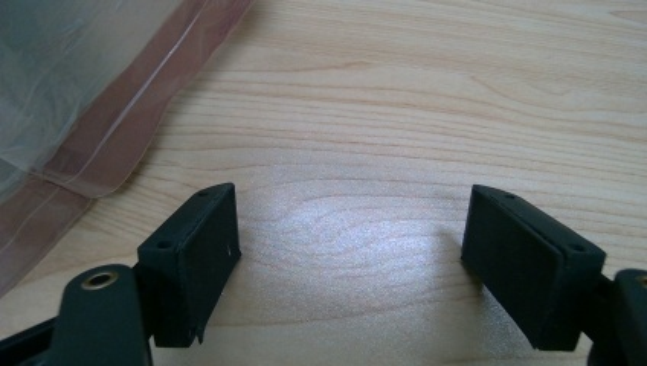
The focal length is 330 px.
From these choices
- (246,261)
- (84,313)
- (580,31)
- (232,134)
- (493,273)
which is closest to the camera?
(84,313)

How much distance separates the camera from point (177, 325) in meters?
0.06

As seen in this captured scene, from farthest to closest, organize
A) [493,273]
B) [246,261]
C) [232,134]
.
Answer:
[232,134] → [246,261] → [493,273]

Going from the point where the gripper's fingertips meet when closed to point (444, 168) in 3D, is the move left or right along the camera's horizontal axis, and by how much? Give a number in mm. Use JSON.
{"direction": "right", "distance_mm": 35}

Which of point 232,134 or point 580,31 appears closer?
point 232,134

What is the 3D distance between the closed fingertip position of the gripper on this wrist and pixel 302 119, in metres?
0.04

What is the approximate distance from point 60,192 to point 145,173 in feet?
0.08

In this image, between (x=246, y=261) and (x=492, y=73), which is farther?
(x=492, y=73)

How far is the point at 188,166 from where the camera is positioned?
0.12 meters

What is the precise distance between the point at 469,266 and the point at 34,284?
0.13 metres

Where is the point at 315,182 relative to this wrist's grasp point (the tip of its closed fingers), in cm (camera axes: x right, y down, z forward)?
(-1.2, -0.7, 0.5)

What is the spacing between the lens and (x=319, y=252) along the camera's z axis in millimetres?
105

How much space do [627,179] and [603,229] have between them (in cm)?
2.6

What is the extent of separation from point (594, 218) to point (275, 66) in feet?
0.44

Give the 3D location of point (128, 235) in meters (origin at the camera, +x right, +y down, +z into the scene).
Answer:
(-0.063, 0.017, 0.108)

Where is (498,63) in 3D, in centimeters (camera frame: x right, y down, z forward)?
(7.8, -5.3, 14.7)

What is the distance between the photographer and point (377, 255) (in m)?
0.10

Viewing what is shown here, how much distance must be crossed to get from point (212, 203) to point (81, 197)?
0.203 feet

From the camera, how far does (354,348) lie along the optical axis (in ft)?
0.30

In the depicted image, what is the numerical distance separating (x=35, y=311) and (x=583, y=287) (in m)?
0.14

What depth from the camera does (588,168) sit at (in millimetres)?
121

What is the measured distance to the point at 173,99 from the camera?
5.36 inches

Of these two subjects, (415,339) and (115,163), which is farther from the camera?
(115,163)

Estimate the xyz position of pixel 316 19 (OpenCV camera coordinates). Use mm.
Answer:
(-3, -80, 162)

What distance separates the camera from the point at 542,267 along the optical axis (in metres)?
0.06

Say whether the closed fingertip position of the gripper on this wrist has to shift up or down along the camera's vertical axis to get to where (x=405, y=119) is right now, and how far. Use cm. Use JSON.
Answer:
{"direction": "up", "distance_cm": 3.2}

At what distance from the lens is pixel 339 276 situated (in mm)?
101
